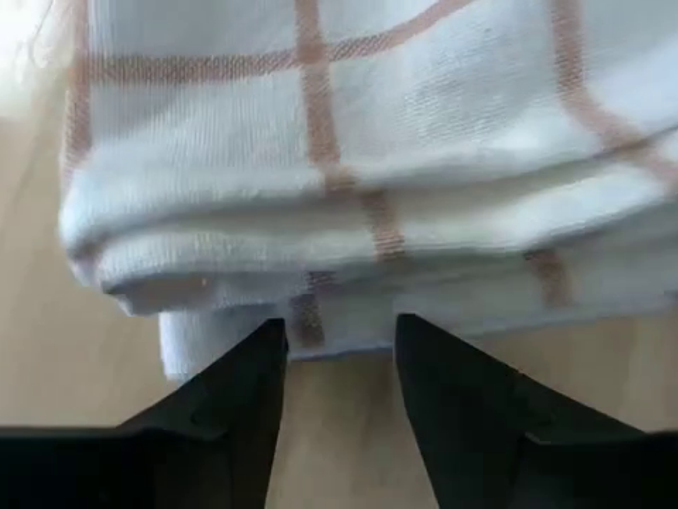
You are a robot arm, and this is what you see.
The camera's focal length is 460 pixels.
fingers to the cloth at [353, 161] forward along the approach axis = 0.5cm
alignment offset from the gripper's centerline to the cloth at [353, 161] = Right by 0.0cm; up by 4.1cm
